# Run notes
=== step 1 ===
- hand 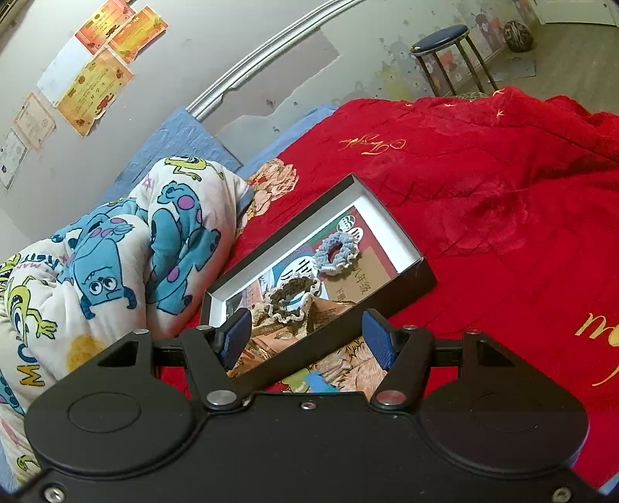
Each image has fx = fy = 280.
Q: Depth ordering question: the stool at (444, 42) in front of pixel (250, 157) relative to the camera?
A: yes
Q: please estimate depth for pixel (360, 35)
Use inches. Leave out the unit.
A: 44.8
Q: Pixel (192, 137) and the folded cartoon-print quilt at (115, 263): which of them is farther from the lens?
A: pixel (192, 137)
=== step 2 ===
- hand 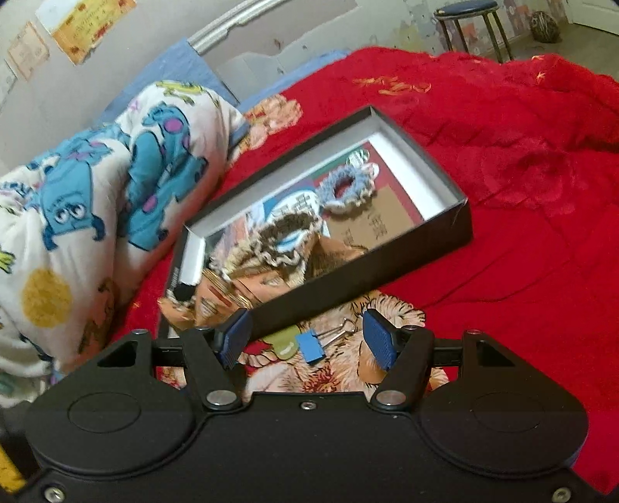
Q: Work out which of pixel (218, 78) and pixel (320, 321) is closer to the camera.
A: pixel (320, 321)
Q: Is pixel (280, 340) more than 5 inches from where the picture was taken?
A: yes
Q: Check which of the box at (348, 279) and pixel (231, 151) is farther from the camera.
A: pixel (231, 151)
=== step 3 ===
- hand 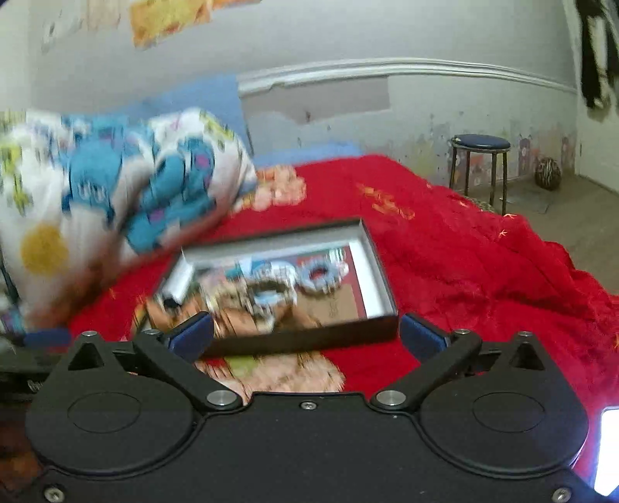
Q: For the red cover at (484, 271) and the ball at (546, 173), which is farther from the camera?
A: ball
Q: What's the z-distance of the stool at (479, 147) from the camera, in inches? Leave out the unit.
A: 41.0
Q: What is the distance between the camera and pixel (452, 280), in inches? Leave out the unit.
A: 13.4
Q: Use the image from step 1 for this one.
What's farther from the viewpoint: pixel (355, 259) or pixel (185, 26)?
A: pixel (185, 26)
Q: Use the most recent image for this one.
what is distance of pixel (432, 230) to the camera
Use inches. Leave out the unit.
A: 17.6
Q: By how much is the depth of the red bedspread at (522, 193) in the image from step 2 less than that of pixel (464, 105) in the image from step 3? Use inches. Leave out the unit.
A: 45.7
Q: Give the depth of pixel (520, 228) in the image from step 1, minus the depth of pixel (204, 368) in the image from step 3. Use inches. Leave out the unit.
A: -3.2
